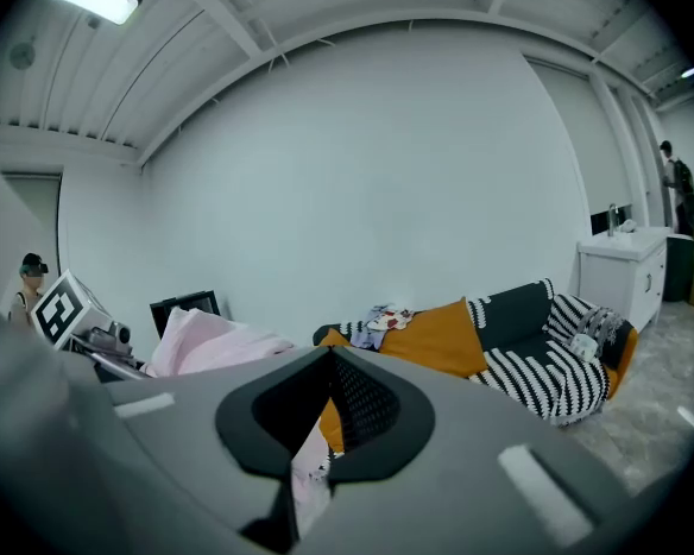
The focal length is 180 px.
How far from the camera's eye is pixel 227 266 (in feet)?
3.94

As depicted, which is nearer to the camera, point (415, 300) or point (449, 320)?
point (449, 320)

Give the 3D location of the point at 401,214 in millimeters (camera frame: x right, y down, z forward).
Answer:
(296, -339, 923)

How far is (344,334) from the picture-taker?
103.6 centimetres

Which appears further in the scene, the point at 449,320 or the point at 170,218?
the point at 170,218

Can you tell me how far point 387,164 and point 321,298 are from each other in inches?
34.60

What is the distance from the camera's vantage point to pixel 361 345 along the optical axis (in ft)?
3.18

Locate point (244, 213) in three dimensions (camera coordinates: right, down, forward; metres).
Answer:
(-0.716, -0.444, 1.093)

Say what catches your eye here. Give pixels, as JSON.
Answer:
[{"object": "cloth", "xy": [210, 344]}]

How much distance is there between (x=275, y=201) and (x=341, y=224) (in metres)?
0.47

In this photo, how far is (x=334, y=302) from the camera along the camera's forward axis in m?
1.09

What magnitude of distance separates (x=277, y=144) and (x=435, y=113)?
1.01 m

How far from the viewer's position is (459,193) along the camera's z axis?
840 millimetres

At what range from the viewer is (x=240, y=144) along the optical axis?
1.00m

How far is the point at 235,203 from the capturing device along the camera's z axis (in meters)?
1.09

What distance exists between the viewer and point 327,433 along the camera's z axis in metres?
0.65

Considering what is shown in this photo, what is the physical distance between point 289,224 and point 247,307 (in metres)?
0.71

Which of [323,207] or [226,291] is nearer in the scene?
[323,207]
